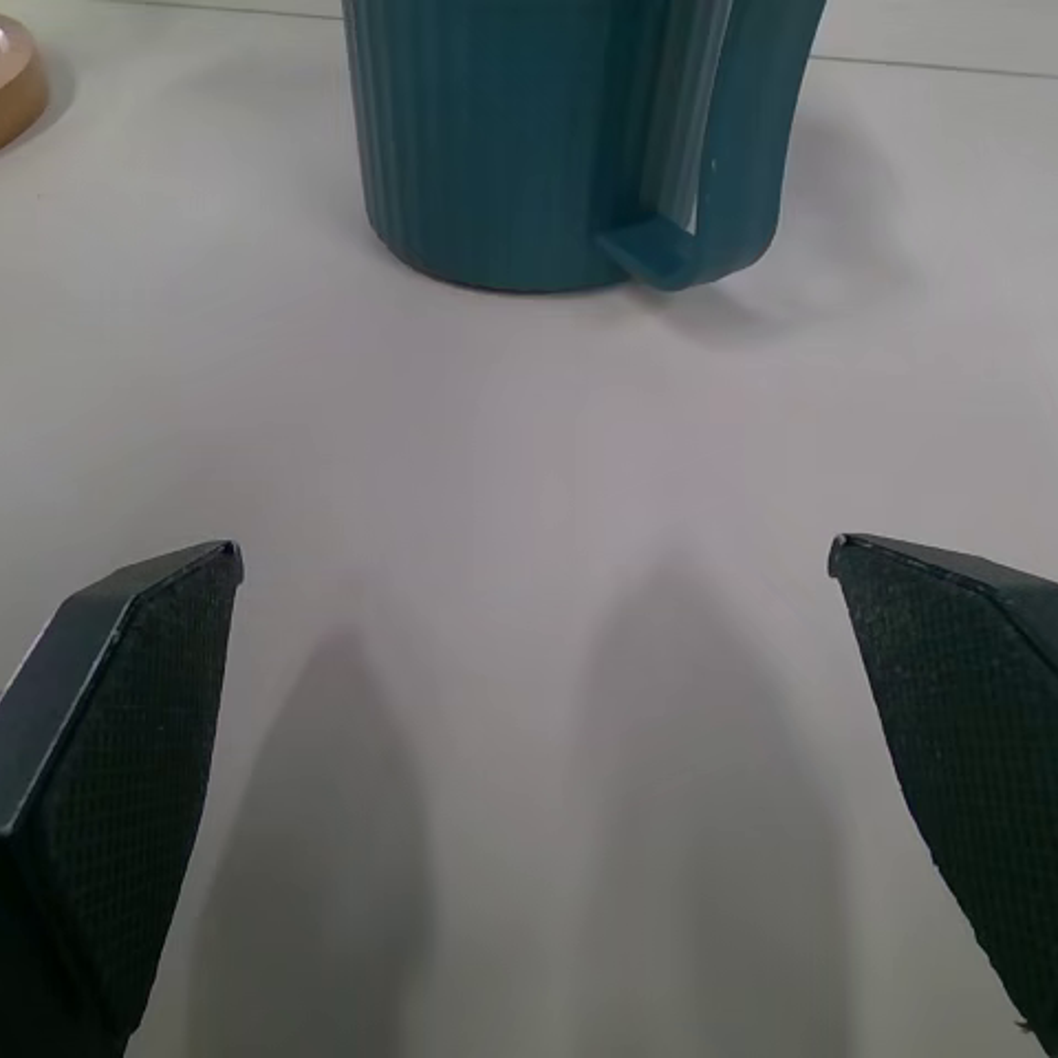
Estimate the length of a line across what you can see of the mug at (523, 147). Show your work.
Actual size: about 8.9 cm
Edges: (358, 147), (787, 147)
Size in the image = 787 - 358 = 429 px
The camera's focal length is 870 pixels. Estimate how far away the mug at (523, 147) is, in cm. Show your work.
Distance = focal length * actual size / size in the image = 870 * 8.9 / 429 = 18.0 cm
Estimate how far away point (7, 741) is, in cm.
6.0
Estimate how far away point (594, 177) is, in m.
0.17
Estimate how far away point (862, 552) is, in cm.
9.5
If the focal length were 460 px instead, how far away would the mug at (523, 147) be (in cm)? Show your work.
Distance = focal length * actual size / size in the image = 460 * 8.9 / 429 = 9.5 cm
